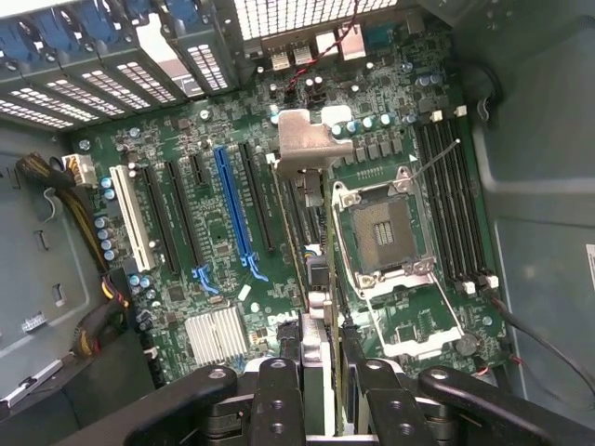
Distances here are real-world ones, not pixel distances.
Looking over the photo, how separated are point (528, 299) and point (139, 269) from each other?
0.309 meters

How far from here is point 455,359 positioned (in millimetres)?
324

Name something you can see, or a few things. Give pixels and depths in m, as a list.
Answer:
- motherboard (210, 237): 0.305 m

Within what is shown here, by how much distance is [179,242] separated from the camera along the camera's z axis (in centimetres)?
30.3

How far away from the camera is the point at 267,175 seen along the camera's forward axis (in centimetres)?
30.1

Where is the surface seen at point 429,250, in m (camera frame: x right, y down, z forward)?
(0.114, 0.019, 0.312)

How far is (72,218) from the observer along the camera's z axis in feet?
0.916

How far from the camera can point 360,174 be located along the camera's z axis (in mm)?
305

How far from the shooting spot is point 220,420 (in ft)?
0.312

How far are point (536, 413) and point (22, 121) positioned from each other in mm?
309

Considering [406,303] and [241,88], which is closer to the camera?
[241,88]

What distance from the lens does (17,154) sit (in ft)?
0.782

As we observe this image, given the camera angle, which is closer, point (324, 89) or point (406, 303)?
point (324, 89)

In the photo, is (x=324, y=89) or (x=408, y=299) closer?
(x=324, y=89)

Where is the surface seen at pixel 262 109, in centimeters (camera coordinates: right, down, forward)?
(-2.7, -9.6, 29.7)

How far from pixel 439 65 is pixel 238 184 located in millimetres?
193

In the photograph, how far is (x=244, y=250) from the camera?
0.986 ft

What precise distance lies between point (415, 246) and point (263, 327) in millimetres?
146
